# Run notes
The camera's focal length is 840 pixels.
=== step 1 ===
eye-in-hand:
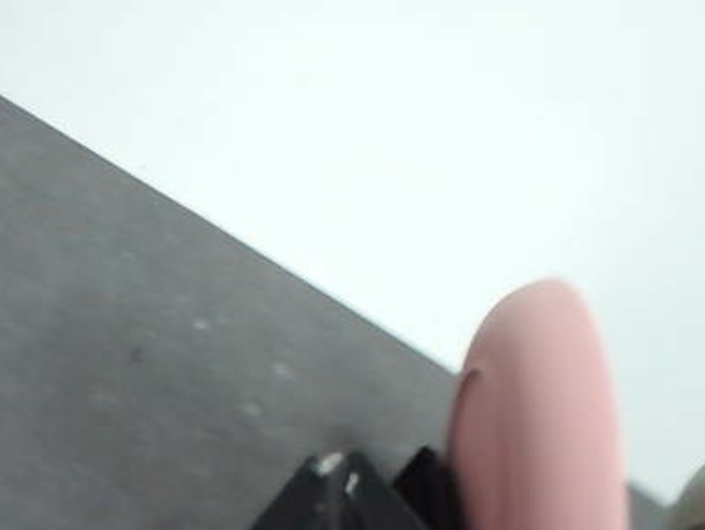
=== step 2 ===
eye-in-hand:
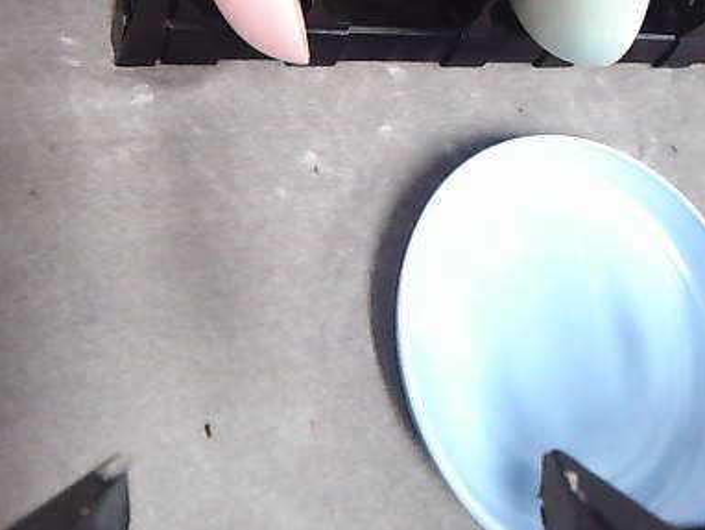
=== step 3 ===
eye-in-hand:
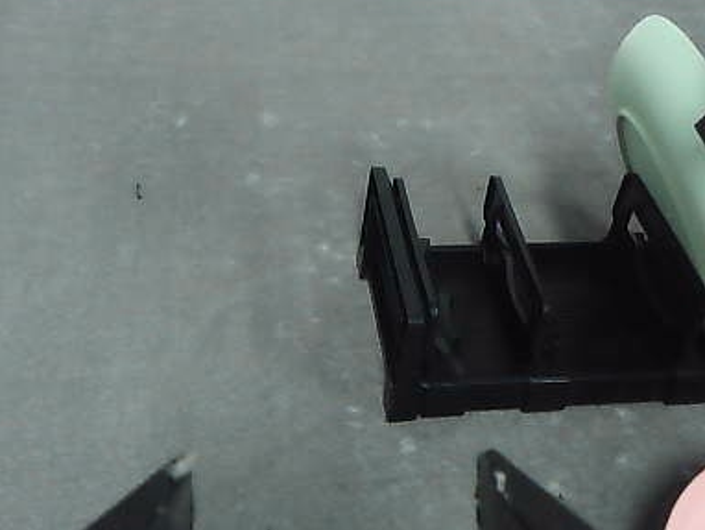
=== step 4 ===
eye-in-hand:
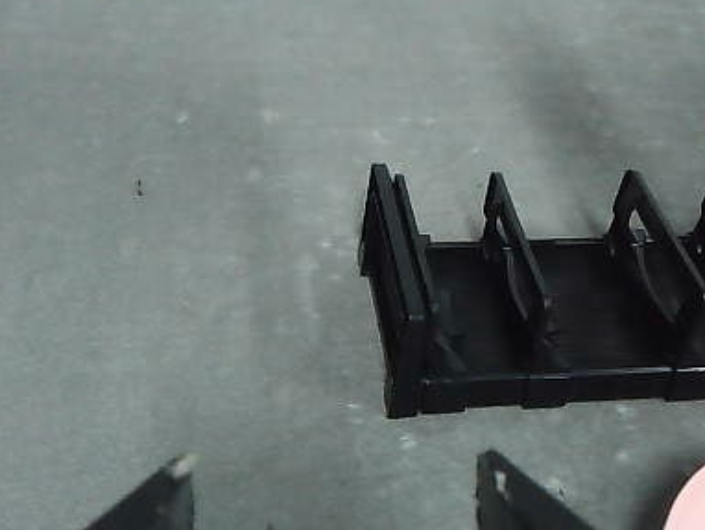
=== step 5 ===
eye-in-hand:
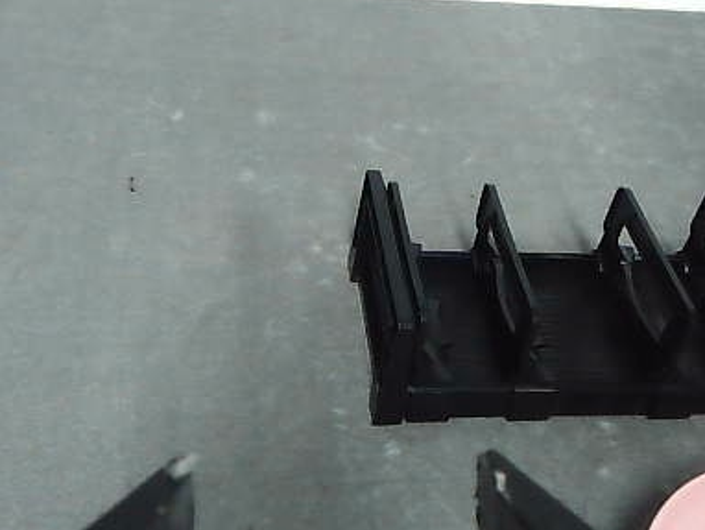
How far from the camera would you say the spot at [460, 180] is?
It's roughly 0.600 m from the lens.
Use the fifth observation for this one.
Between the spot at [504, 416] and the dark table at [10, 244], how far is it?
Estimated: 0.305 m.
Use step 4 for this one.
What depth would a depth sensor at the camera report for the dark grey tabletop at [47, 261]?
Maybe 0.499 m.
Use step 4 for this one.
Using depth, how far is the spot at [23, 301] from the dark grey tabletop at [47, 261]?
Looks like 0.034 m.
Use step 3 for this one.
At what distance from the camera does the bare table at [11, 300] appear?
Around 0.476 m.
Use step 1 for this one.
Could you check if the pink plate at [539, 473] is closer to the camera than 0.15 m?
no
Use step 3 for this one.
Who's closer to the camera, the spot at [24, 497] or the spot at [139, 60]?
The nearer one is the spot at [24, 497].
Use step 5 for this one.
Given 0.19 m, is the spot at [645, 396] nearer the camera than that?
no
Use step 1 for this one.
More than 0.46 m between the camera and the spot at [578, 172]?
yes
